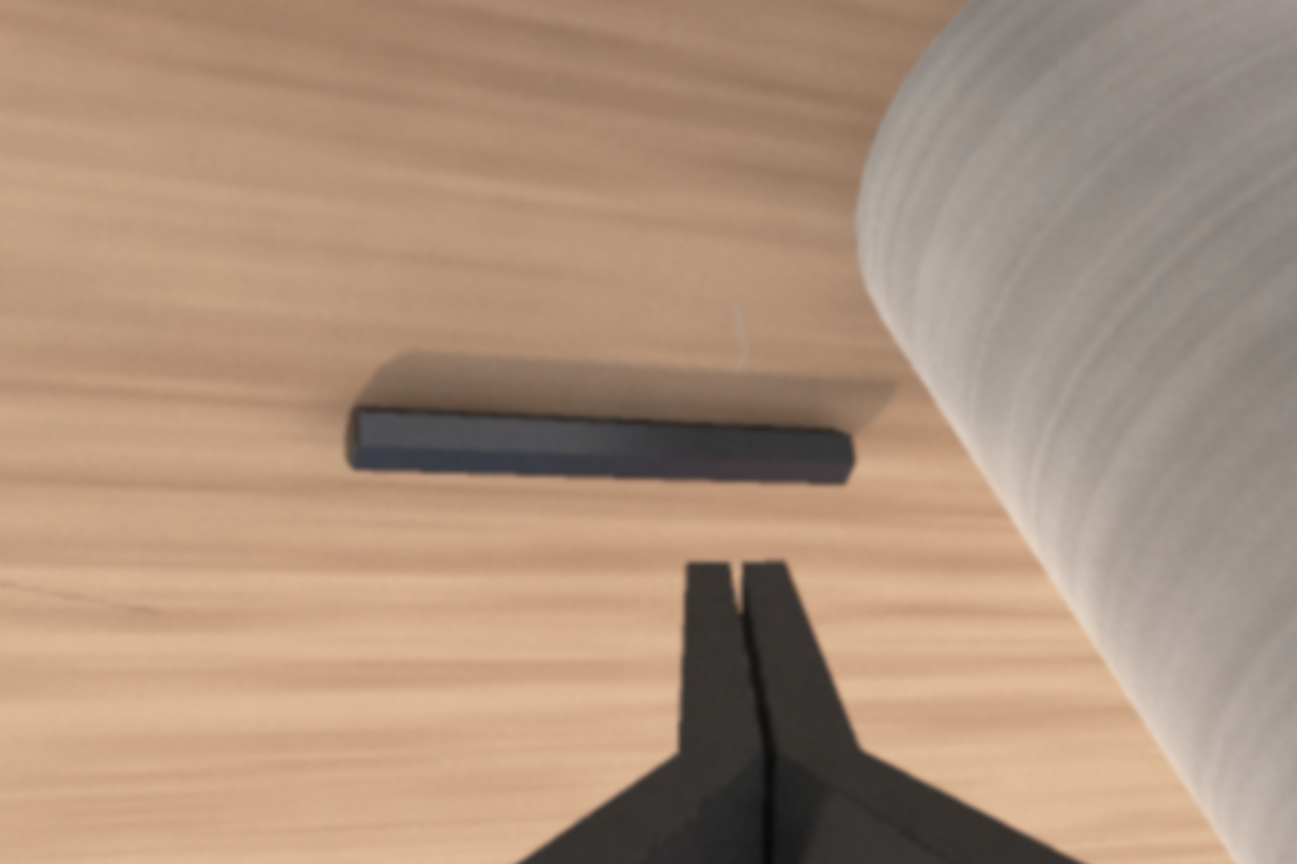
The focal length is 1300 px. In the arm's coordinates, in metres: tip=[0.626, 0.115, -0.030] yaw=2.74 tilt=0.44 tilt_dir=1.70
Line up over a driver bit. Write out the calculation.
Driver bit: pixel (594, 446)
Spot straight below the gripper: (587, 270)
Error right in the image ≈ -0.002 m
Error up in the image ≈ -0.026 m
Image right, in the arm's axes = (cos(yaw), sin(yaw)) = (cos(2.74), sin(2.74)) = (-0.920, 0.391)
Image up, in the arm's axes = (-sin(yaw), cos(yaw)) = (-0.391, -0.920)
Move = error right × image right + error up × image up = -0.002 × (-0.920, 0.391) + (-0.026) × (-0.391, -0.920) = (0.012, 0.023) m
New position = tip + move = (0.626, 0.115) + (0.012, 0.023) = (0.638, 0.138) m
Distance to move = √(0.012² + 0.023²) = 0.026 m
Lined up before moving (within 0.02 m)? 0.026 ≥ 0.02, so no
